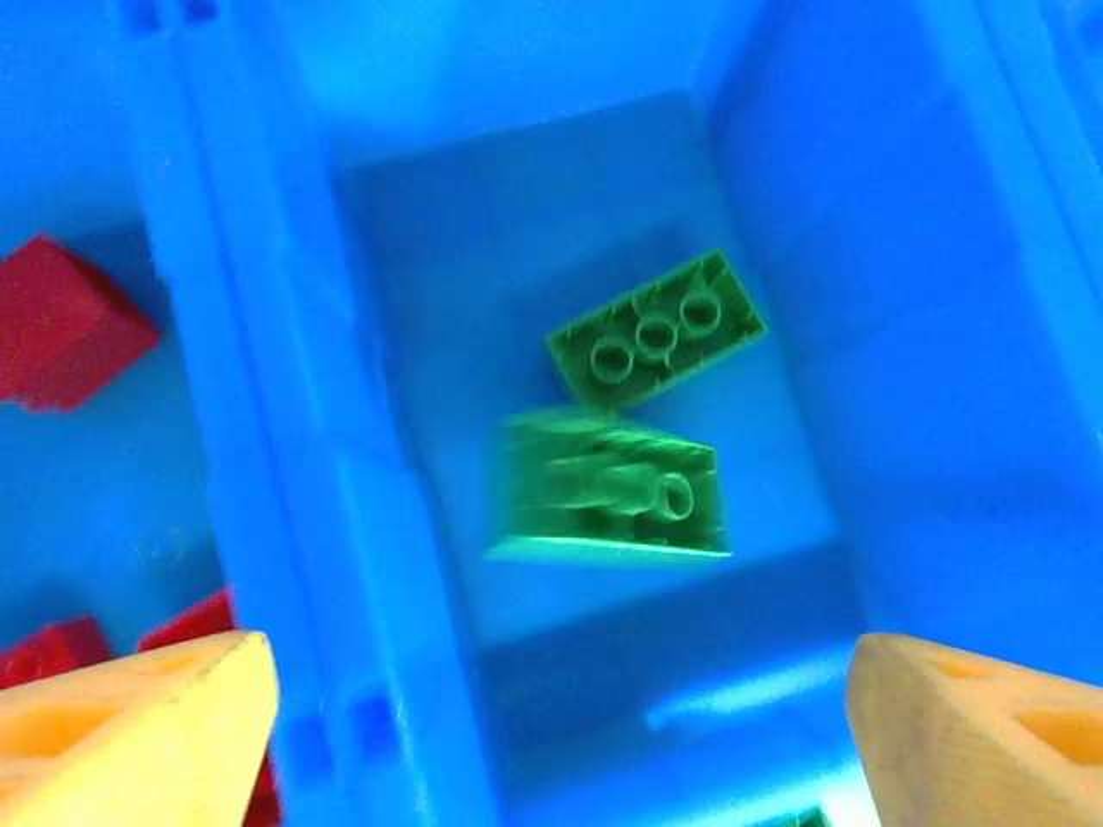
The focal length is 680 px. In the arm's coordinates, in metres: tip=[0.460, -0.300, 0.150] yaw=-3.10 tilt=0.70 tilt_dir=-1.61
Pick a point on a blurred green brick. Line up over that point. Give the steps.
Blurred green brick: at (607, 491)
Going straight down, the gripper lands at: (533, 576)
Gap right in the image ≈ 0.018 m
Gap up in the image ≈ 0.024 m
Image right, in the arm's axes = (cos(yaw), sin(yaw)) = (cos(-3.10), sin(-3.10)) = (-0.999, -0.042)
Image up, in the arm's axes = (-sin(yaw), cos(yaw)) = (0.042, -0.999)
Move = gap right × image right + gap up × image up = 0.018 × (-0.999, -0.042) + 0.024 × (0.042, -0.999) = (-0.017, -0.025) m
Goal = tip + move = (0.460, -0.300) + (-0.017, -0.025) = (0.443, -0.325) m
Distance to move = √((-0.017)² + (-0.025)²) = 0.030 m
Lined up already (within 0.02 m)? 0.030 ≥ 0.02, so no
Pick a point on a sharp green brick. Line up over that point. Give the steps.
Sharp green brick: at (657, 331)
Going straight down, the gripper lands at: (533, 576)
Gap right in the image ≈ 0.037 m
Gap up in the image ≈ 0.077 m
Image right, in the arm's axes = (cos(yaw), sin(yaw)) = (cos(-3.10), sin(-3.10)) = (-0.999, -0.042)
Image up, in the arm's axes = (-sin(yaw), cos(yaw)) = (0.042, -0.999)
Move = gap right × image right + gap up × image up = 0.037 × (-0.999, -0.042) + 0.077 × (0.042, -0.999) = (-0.034, -0.078) m
Goal = tip + move = (0.460, -0.300) + (-0.034, -0.078) = (0.426, -0.378) m
Distance to move = √((-0.034)² + (-0.078)²) = 0.085 m
Lined up already (within 0.02 m)? 0.085 ≥ 0.02, so no
